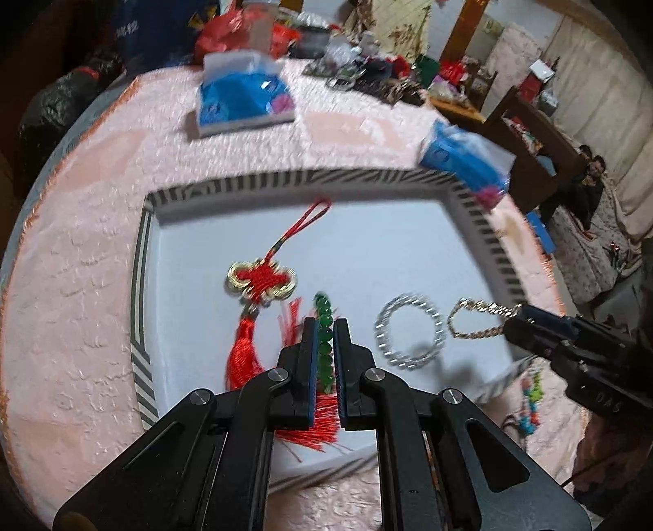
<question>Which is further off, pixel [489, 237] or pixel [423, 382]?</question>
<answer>pixel [489, 237]</answer>
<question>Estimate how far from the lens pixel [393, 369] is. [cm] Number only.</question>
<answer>17.5</answer>
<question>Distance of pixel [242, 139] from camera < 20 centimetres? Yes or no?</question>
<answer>no</answer>
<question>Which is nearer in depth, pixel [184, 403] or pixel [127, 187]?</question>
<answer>pixel [184, 403]</answer>
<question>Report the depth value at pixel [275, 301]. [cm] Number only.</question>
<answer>18.4</answer>
